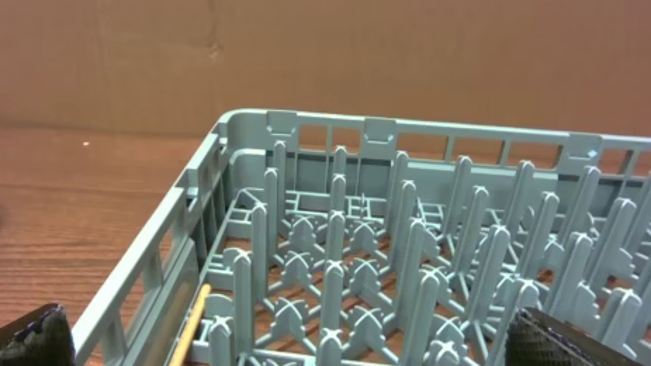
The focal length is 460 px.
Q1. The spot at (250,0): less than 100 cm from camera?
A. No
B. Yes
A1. B

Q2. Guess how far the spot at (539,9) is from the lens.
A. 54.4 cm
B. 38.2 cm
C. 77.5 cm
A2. A

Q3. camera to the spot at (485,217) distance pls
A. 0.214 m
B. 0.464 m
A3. B

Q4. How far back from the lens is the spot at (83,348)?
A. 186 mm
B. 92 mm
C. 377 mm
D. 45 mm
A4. A

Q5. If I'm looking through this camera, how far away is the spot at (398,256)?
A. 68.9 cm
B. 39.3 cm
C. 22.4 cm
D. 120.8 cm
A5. B

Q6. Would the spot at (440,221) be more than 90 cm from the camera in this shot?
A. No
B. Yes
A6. A

